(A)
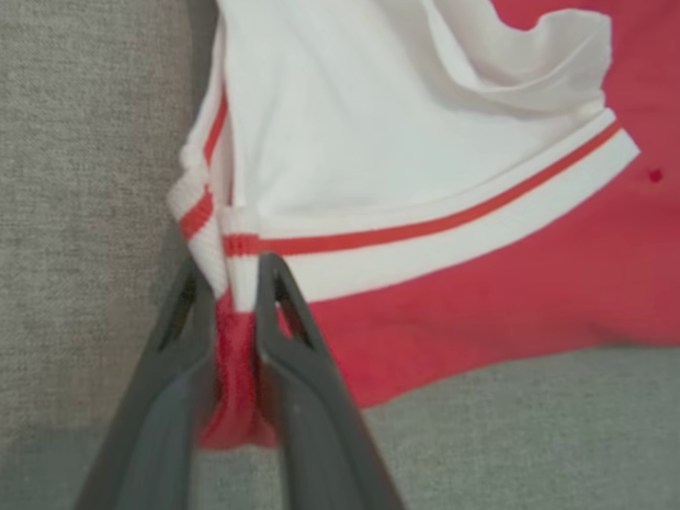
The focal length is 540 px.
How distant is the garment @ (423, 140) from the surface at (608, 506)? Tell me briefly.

The distance is about 128 mm.

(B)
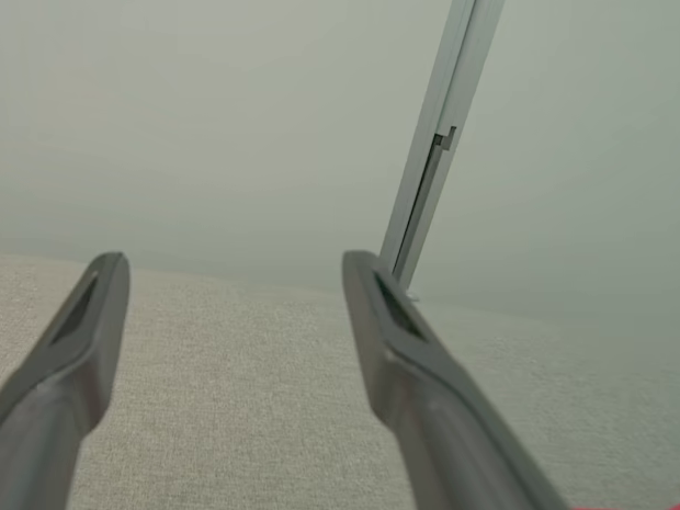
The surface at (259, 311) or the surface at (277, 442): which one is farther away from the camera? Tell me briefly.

The farther one is the surface at (259, 311).

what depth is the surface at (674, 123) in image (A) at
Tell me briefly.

Close to 222 mm.

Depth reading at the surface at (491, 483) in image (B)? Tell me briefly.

The surface at (491, 483) in image (B) sits about 66 mm away.

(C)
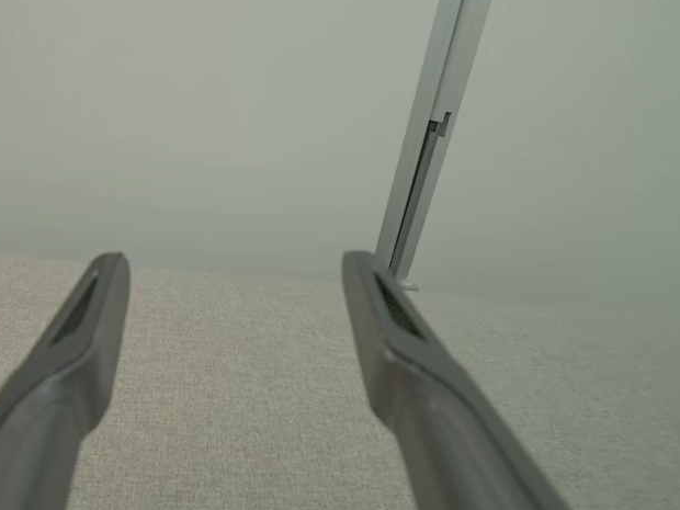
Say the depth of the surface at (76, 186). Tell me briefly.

The depth is 672 mm.

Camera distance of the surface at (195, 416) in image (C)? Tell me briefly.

The surface at (195, 416) in image (C) sits about 296 mm away.

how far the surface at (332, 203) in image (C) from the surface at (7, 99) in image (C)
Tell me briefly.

~451 mm

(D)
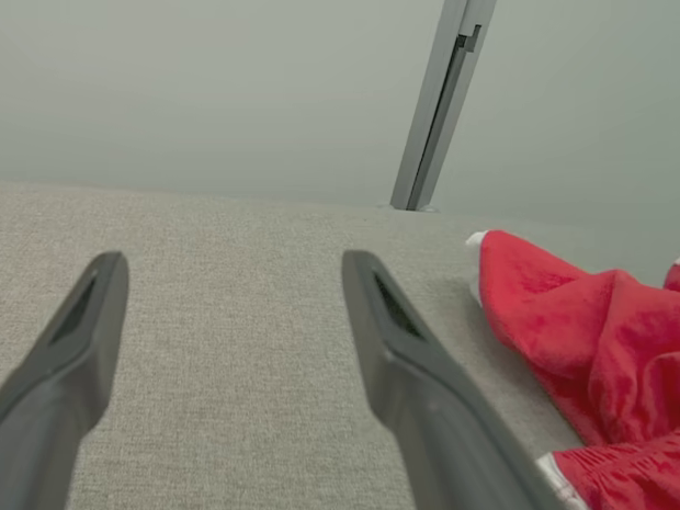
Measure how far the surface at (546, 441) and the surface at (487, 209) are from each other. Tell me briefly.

Just about 620 mm.

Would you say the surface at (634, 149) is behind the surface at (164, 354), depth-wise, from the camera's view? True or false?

True

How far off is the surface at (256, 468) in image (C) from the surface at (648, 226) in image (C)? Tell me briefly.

Around 833 mm.

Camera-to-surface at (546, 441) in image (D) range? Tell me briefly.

It's roughly 273 mm from the lens.

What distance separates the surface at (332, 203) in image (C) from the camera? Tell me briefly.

It's 771 mm away.

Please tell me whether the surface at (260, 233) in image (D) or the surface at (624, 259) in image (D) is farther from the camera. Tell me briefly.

The surface at (624, 259) in image (D) is the farther one.

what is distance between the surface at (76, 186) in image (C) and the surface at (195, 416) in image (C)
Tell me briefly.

Looks like 497 mm.

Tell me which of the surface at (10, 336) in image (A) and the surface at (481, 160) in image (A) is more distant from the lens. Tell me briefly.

It's the surface at (481, 160) in image (A).

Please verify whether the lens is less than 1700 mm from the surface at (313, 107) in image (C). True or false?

True

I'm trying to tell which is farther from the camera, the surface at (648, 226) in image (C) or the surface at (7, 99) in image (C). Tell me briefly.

That would be the surface at (648, 226) in image (C).

